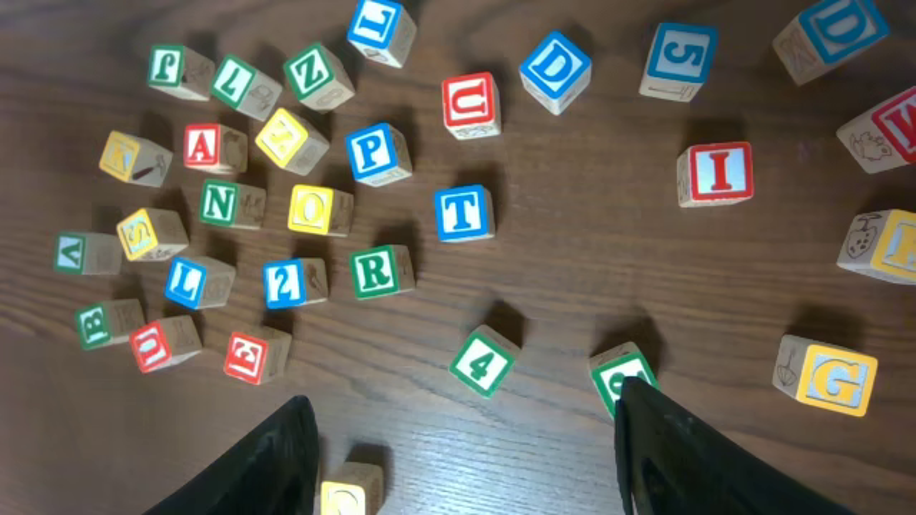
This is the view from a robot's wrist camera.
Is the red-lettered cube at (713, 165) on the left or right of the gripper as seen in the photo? right
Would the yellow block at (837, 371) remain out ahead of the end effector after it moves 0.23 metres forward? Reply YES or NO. NO
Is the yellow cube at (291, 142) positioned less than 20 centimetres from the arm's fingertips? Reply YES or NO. NO
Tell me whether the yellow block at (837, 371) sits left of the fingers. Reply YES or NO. NO
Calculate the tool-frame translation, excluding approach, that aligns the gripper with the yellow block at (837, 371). right: 7.4 inches, then down: 2.9 inches
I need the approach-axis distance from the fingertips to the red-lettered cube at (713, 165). 6.6 inches
